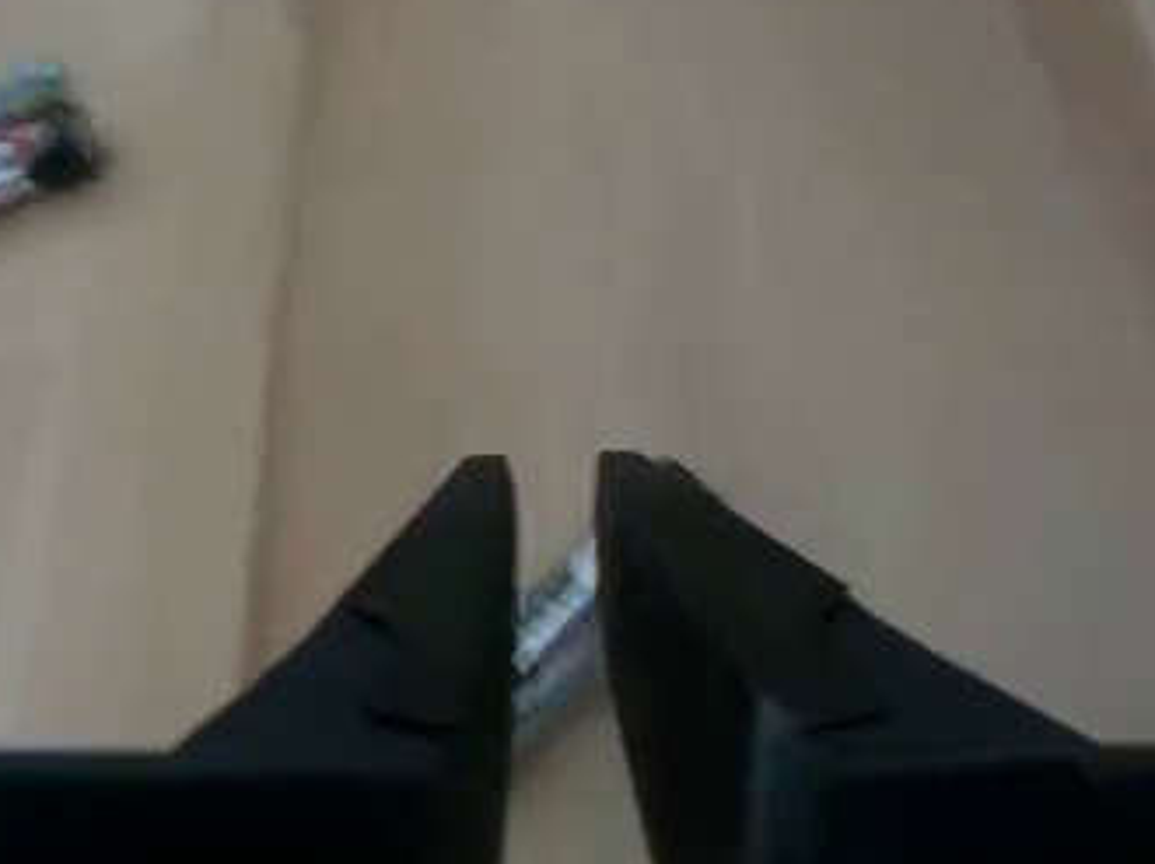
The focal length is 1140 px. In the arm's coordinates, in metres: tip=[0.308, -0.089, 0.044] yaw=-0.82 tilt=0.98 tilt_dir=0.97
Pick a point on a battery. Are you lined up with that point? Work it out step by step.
Battery: pixel (547, 624)
Where the gripper would land, going straight down: (629, 655)
Offset right in the image ≈ -0.009 m
Offset up in the image ≈ 0.003 m
Image right, in the arm's axes = (cos(yaw), sin(yaw)) = (cos(-0.82), sin(-0.82)) = (0.682, -0.731)
Image up, in the arm's axes = (-sin(yaw), cos(yaw)) = (0.731, 0.682)
Move = offset right × image right + offset up × image up = -0.009 × (0.682, -0.731) + 0.003 × (0.731, 0.682) = (-0.004, 0.009) m
New position = tip + move = (0.308, -0.089) + (-0.004, 0.009) = (0.304, -0.080) m
Length of the move = √((-0.004)² + 0.009²) = 0.010 m
Lined up (within 0.02 m)? 0.010 < 0.02, so yes
